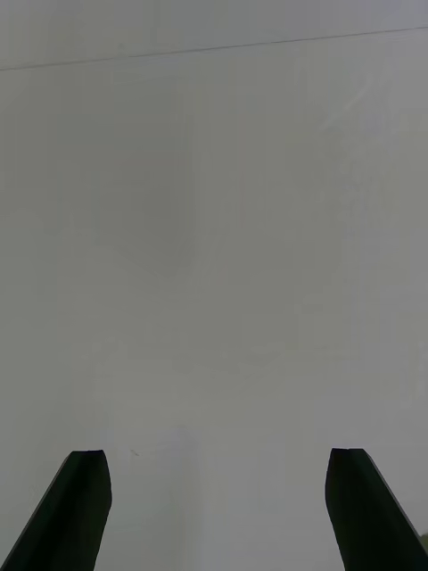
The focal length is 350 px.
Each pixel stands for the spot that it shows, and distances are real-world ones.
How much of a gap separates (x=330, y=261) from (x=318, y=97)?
0.110m

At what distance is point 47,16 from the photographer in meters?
0.246

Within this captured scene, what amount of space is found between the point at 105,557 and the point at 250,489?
0.113m

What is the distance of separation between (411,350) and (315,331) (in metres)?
0.063

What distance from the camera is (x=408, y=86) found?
22.6 centimetres

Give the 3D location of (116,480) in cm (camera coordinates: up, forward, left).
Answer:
(-13.4, 24.0, 6.4)

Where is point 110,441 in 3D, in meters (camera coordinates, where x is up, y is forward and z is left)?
(-0.107, 0.241, 0.069)

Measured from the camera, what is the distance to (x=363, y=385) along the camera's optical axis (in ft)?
0.747

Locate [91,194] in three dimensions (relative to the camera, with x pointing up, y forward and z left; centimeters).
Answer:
(6.4, 24.3, 8.2)

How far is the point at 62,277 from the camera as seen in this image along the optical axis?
0.244 metres

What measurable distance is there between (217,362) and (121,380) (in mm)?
67

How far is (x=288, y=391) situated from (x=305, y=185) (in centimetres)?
13.7

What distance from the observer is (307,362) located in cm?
23.1

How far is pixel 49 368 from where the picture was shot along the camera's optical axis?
0.245 m

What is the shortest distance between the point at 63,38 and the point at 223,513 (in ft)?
1.141

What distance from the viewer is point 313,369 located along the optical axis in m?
0.230

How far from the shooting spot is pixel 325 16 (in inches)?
9.10

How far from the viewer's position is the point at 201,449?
0.236 metres
